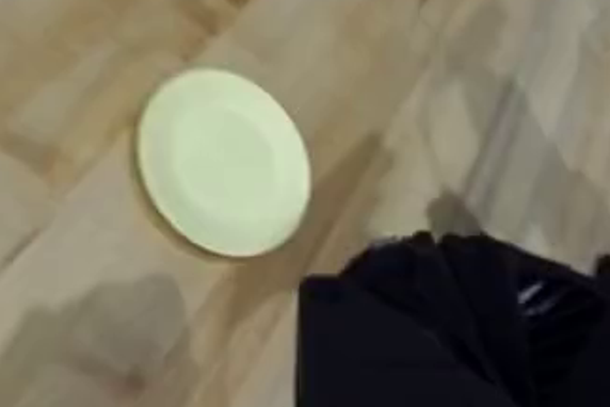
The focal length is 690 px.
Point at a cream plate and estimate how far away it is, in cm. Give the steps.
Location: (224, 161)
Edges: (153, 93), (293, 233)
Apparent size = √((293 − 153)² + (233 − 93)²) = 198 px
Real size ≈ 11.6 cm
Depth = focal length × real size ÷ apparent size = 690 × 11.6 ÷ 198 = 40.4 cm
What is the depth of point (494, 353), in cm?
14.9
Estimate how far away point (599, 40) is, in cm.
74.3
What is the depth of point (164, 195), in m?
0.374
